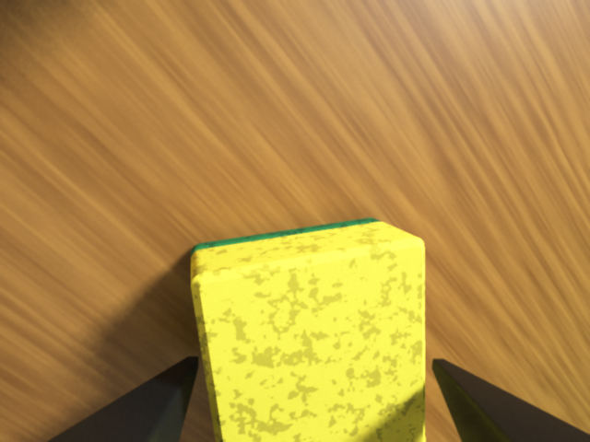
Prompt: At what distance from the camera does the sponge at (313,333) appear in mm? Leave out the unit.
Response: 102

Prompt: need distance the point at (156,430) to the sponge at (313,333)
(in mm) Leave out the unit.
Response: 43

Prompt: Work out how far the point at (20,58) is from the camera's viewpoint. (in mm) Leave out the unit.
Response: 98

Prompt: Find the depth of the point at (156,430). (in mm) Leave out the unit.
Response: 85

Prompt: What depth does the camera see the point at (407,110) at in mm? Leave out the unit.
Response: 129

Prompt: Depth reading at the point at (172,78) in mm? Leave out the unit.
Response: 108

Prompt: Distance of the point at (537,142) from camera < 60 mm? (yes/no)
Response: no

